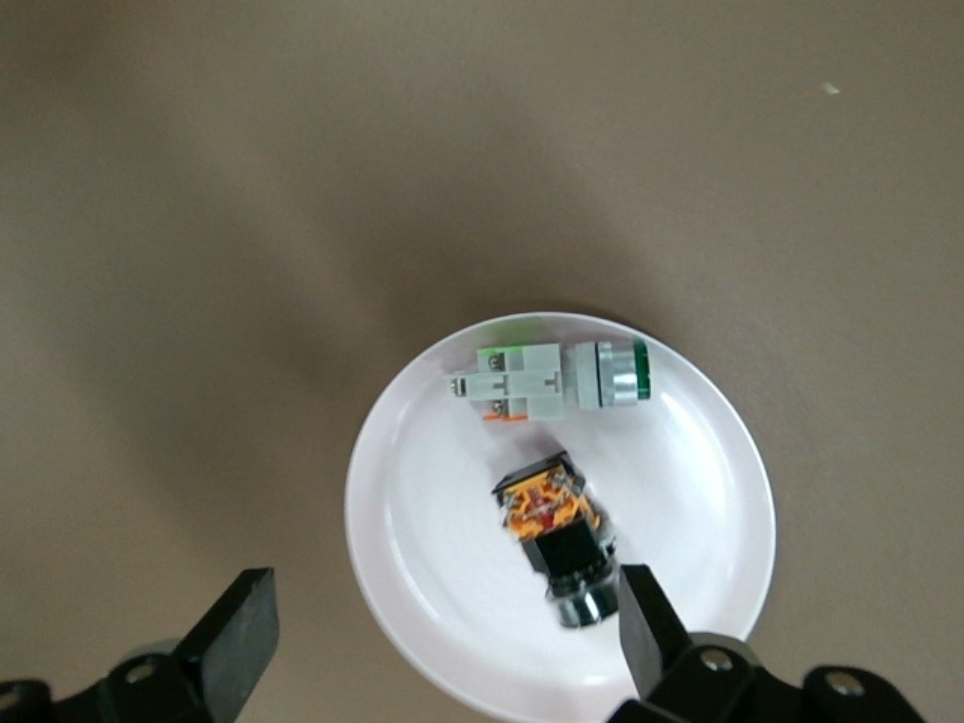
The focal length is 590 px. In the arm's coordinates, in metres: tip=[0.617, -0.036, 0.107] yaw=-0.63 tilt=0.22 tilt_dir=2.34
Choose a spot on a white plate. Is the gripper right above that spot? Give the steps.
White plate: pixel (424, 579)
Where the gripper would land: (502, 488)
Offset right in the image ≈ -0.042 m
Offset up in the image ≈ -0.053 m
Image right, in the arm's axes = (cos(yaw), sin(yaw)) = (cos(-0.63), sin(-0.63)) = (0.808, -0.589)
Image up, in the arm's axes = (-sin(yaw), cos(yaw)) = (0.589, 0.808)
Move = offset right × image right + offset up × image up = -0.042 × (0.808, -0.589) + (-0.053) × (0.589, 0.808) = (-0.065, -0.018) m
New position = tip + move = (0.617, -0.036) + (-0.065, -0.018) = (0.552, -0.054) m
Distance to move = √((-0.065)² + (-0.018)²) = 0.067 m
Lined up (within 0.02 m)? 0.067 ≥ 0.02, so no
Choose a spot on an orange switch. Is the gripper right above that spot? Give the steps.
Orange switch: pixel (556, 532)
Where the gripper would land: (502, 488)
Offset right in the image ≈ 0.023 m
Offset up in the image ≈ -0.017 m
Image right, in the arm's axes = (cos(yaw), sin(yaw)) = (cos(-0.63), sin(-0.63)) = (0.808, -0.589)
Image up, in the arm's axes = (-sin(yaw), cos(yaw)) = (0.589, 0.808)
Move = offset right × image right + offset up × image up = 0.023 × (0.808, -0.589) + (-0.017) × (0.589, 0.808) = (0.009, -0.027) m
New position = tip + move = (0.617, -0.036) + (0.009, -0.027) = (0.626, -0.063) m
Distance to move = √(0.009² + (-0.027)²) = 0.028 m
Lined up (within 0.02 m)? 0.028 ≥ 0.02, so no
